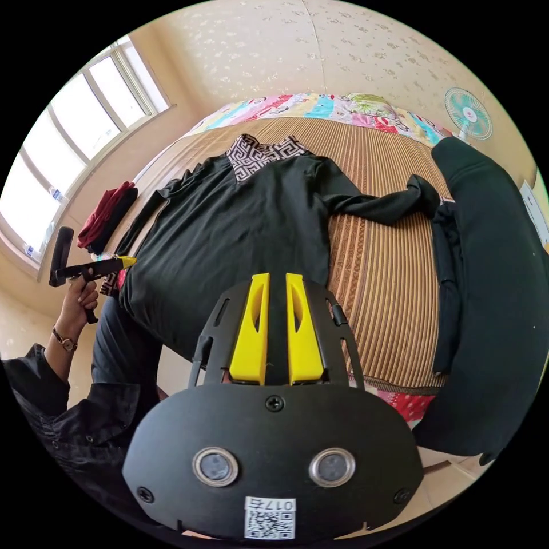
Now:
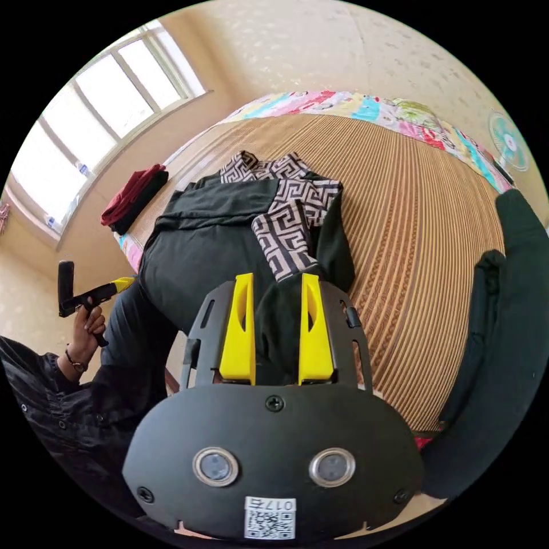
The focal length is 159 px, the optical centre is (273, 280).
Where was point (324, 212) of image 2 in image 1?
moved
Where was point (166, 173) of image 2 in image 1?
[136, 190]
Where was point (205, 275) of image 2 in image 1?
[178, 274]
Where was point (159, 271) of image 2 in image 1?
[137, 280]
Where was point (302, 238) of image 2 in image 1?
moved
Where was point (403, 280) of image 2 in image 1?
[358, 249]
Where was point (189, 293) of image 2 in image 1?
[165, 293]
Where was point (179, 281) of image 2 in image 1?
[156, 285]
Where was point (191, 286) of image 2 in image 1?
[167, 287]
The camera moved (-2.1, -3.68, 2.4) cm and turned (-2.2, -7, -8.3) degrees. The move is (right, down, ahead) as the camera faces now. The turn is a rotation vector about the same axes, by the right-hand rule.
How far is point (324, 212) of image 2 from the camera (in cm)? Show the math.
Match in image 1: it moved, so can't triangulate
Depth by eye ≈ 24.9 cm
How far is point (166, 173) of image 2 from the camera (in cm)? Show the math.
Match in image 1: (136, 190)
Lens distortion: too large to triangulate
Depth by eye ≈ 51.5 cm
